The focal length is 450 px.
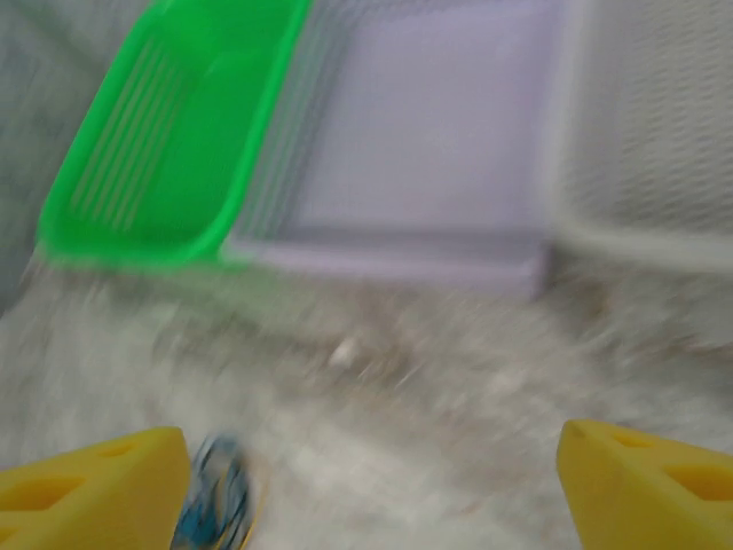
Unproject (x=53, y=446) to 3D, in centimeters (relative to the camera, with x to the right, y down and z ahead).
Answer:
(-33.4, 18.1, 47.0)

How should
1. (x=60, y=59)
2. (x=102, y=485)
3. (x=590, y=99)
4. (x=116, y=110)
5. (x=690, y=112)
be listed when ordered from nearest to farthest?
(x=102, y=485), (x=590, y=99), (x=690, y=112), (x=116, y=110), (x=60, y=59)

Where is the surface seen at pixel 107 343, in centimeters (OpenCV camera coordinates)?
(-29.3, 7.6, 49.9)

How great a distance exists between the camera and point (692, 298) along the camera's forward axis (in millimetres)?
295

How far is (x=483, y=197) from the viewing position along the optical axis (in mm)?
381

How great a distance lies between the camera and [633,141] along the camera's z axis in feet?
1.132

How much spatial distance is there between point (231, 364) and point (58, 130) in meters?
0.576

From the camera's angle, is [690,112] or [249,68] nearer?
[690,112]

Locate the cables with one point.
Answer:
(218, 504)

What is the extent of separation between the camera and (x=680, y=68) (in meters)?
0.352

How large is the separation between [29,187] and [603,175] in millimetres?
783

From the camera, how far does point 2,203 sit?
65.2 cm

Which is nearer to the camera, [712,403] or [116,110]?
[712,403]

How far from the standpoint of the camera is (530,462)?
295mm

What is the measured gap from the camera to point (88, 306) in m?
0.536

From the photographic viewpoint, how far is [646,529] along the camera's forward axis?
0.066 meters

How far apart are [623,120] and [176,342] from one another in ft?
1.494

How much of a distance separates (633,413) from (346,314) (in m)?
0.225
